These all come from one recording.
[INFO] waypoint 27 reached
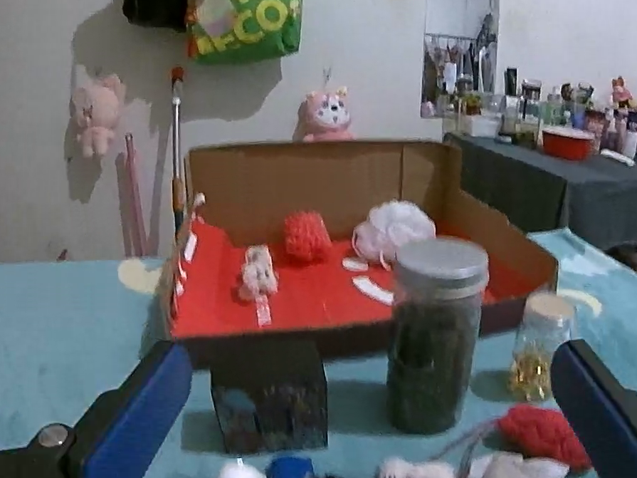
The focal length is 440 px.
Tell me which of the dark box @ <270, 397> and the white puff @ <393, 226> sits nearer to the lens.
The dark box
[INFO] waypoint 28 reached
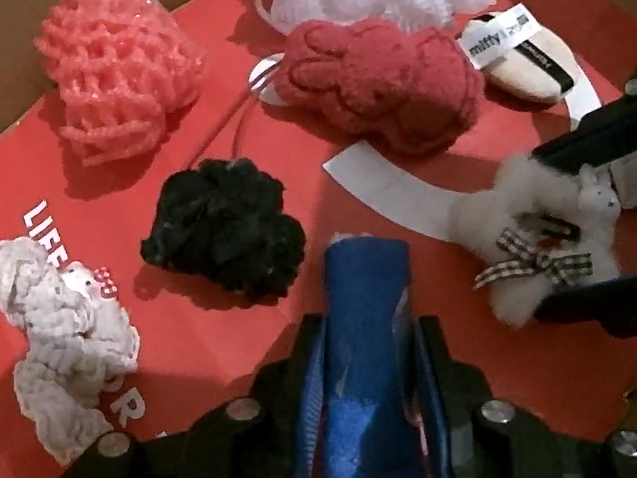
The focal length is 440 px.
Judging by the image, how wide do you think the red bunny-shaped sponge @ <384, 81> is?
1.6 inches
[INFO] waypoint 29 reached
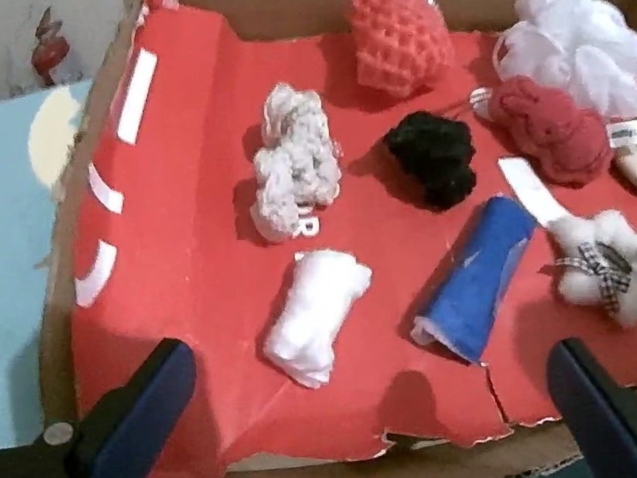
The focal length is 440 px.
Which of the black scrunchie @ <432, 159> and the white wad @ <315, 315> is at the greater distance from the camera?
The black scrunchie
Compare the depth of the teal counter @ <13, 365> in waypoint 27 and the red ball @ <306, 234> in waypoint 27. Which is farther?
The red ball
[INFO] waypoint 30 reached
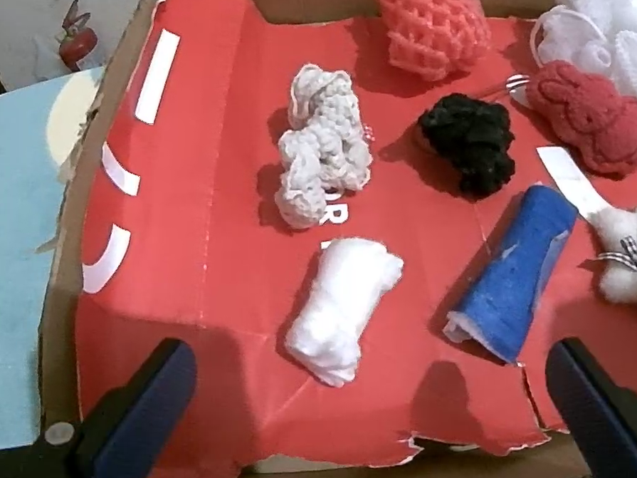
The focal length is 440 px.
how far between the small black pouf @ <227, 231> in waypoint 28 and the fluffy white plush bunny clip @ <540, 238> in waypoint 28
3.6 inches
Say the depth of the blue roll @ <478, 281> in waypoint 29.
6.5 inches
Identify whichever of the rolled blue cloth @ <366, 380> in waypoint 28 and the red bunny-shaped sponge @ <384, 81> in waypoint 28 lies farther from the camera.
The red bunny-shaped sponge
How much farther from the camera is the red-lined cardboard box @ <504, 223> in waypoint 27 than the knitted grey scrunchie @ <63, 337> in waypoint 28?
15.0 inches
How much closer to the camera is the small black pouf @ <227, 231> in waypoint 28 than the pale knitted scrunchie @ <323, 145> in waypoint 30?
2.4 inches
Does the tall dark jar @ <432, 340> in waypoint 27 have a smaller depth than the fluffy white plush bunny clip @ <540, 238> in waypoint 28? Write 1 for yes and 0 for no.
0
